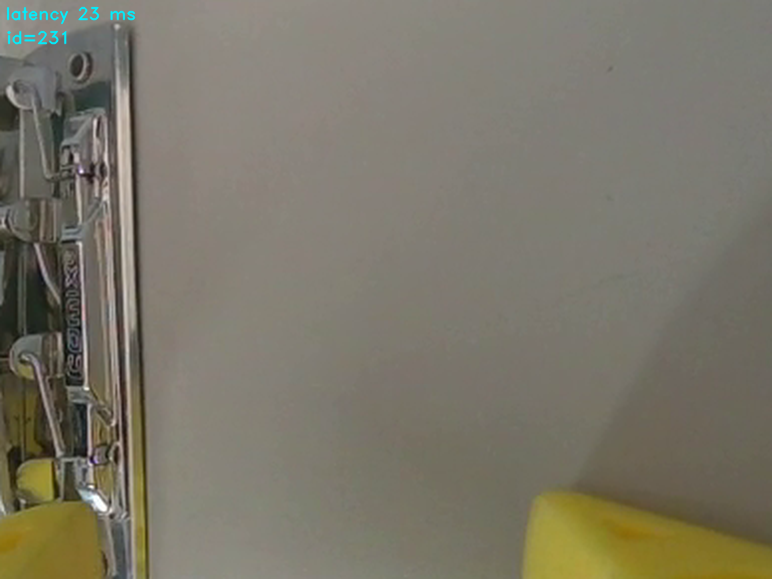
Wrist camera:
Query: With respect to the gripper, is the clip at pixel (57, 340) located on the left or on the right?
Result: left
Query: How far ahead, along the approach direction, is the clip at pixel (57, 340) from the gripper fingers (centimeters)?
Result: ~4.9 centimeters
